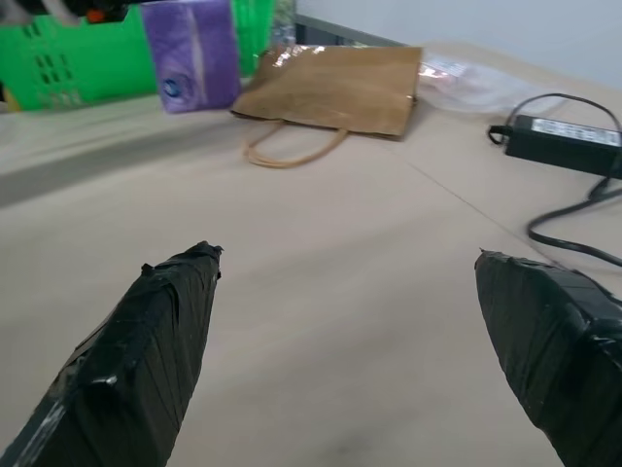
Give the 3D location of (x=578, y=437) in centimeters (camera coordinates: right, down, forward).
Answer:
(4.5, 3.4, 6.2)

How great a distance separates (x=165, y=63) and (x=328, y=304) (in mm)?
341

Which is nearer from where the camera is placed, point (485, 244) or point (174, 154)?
point (485, 244)

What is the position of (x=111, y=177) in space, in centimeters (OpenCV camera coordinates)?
(-16.6, -4.8, 32.3)

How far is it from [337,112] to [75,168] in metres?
0.248

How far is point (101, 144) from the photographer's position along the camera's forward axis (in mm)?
375

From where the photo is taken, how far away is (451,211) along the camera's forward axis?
271mm

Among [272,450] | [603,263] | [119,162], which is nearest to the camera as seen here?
[272,450]

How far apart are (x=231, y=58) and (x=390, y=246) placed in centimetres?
30.1

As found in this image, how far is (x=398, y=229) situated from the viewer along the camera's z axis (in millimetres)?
254

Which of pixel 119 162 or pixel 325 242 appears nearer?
pixel 325 242

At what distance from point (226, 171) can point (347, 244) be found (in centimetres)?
13.9

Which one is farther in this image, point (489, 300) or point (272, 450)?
point (272, 450)

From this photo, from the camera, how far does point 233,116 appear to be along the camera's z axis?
421 millimetres

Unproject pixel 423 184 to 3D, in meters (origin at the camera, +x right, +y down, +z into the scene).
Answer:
(0.092, -0.039, 0.302)

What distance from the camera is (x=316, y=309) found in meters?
0.196

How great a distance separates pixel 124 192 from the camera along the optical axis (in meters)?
0.304

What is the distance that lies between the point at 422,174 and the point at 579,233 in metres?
0.117

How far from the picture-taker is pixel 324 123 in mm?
373

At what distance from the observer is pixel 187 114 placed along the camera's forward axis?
431 millimetres

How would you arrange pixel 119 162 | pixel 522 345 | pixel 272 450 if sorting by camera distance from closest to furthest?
pixel 522 345 → pixel 272 450 → pixel 119 162

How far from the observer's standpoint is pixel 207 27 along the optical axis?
1.297ft

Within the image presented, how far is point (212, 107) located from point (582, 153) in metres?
0.362
